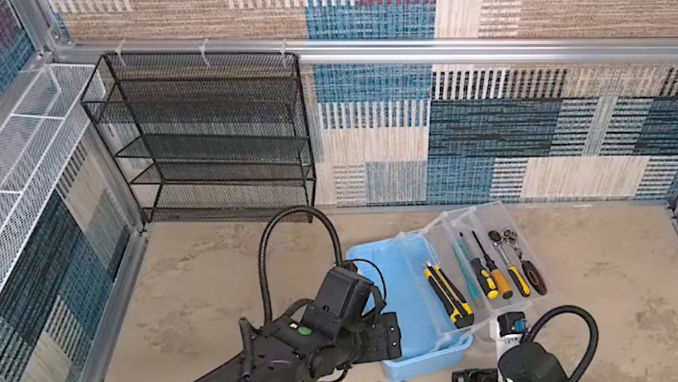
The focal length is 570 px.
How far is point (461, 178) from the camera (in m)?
1.24
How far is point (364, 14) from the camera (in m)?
0.94
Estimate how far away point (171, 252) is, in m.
1.17
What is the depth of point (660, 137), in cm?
114.8
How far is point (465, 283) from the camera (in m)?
1.01
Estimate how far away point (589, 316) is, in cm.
69.5
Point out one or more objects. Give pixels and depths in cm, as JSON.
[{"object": "black mesh shelf rack", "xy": [196, 138], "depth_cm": 112.5}]
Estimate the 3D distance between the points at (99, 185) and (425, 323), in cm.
71.0
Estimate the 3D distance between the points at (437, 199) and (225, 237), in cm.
46.5
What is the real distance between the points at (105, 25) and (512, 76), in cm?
70.3
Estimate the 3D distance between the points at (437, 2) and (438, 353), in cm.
57.3
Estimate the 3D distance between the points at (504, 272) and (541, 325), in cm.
23.5
